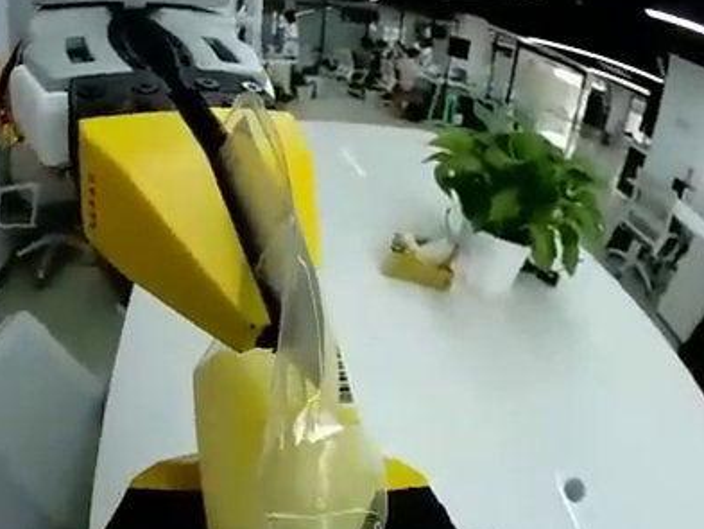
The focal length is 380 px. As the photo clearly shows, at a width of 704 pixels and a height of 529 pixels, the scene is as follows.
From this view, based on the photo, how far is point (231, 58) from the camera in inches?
4.03

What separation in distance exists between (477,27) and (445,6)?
0.605 meters

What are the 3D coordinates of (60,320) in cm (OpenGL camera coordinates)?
(-140.8, -25.9, -142.6)

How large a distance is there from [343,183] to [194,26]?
98.5cm

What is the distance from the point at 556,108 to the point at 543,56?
2.787 feet

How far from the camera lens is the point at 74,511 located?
10.58 inches

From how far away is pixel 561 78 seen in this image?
4786 mm

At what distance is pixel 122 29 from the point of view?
0.087m

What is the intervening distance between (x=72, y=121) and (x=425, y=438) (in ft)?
1.598

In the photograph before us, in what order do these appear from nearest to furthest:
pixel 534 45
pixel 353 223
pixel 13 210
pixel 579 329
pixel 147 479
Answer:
pixel 147 479 → pixel 579 329 → pixel 353 223 → pixel 13 210 → pixel 534 45

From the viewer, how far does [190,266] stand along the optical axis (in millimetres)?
56

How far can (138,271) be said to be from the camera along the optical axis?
62mm

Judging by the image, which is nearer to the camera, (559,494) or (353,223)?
(559,494)

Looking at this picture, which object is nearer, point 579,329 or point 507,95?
point 579,329

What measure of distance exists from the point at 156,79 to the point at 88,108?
0.021 m

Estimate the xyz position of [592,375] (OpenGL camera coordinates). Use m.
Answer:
(0.464, -0.194, -0.587)

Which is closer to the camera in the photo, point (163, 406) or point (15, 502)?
point (15, 502)

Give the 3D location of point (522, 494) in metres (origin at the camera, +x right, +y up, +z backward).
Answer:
(0.236, -0.285, -0.389)

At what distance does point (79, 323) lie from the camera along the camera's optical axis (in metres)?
1.443

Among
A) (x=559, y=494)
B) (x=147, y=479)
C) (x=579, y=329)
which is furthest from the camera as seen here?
(x=579, y=329)

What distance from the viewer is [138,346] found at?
1.564 feet

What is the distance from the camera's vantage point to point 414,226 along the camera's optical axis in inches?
36.30

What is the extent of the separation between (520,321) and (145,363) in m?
0.656
